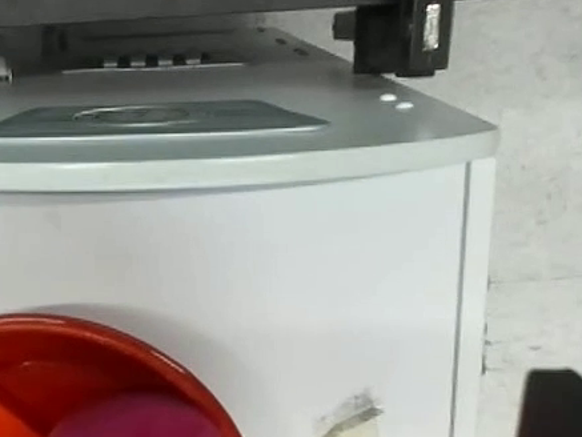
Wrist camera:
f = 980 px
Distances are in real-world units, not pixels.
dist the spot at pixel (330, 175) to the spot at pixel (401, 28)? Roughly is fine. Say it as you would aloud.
Six inches

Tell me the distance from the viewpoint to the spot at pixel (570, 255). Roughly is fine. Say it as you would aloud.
Fifty-two inches

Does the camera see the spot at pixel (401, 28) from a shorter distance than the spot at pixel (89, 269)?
No

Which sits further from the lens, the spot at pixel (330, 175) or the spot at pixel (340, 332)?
The spot at pixel (340, 332)

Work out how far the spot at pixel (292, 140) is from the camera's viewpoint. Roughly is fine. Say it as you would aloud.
Fourteen inches

